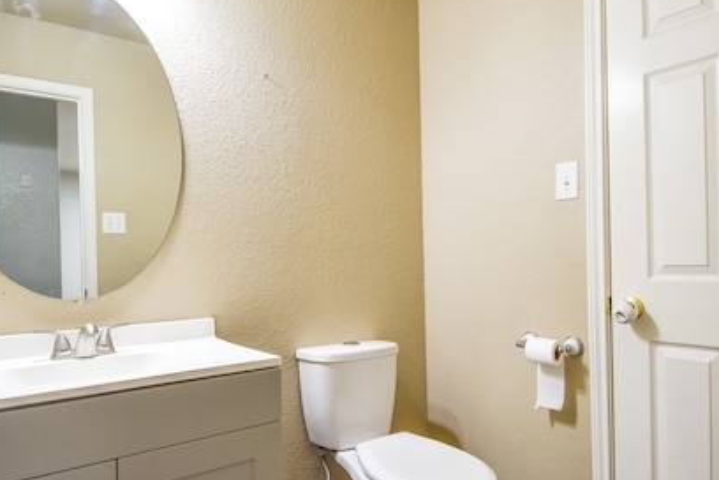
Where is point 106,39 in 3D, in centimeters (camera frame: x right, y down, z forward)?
(-73, -58, 146)

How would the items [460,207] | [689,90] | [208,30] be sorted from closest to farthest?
[689,90]
[208,30]
[460,207]

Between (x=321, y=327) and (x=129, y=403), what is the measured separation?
2.84ft

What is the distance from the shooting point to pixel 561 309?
1616 millimetres

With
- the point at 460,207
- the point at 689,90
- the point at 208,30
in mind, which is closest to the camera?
the point at 689,90

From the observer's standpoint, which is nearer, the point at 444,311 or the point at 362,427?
the point at 362,427

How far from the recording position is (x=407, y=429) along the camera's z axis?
6.58 feet

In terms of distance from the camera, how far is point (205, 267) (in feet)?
5.13

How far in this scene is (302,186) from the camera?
70.5 inches

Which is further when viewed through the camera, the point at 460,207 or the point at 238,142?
the point at 460,207

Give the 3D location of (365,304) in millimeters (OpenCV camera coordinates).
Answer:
(24, 257, 1921)

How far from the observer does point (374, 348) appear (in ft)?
5.57

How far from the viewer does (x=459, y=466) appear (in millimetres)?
1385

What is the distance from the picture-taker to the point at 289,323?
1.72m

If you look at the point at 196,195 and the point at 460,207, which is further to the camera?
the point at 460,207

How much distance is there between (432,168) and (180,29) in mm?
1070

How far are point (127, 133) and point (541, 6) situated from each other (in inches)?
55.1

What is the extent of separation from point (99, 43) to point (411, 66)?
3.94 feet

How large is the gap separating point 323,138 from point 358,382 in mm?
895

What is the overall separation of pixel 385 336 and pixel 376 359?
0.90ft

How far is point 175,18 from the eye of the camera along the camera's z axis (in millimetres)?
1559

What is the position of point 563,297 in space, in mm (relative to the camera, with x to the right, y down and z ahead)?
(669, 192, 1611)

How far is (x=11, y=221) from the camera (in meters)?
1.29
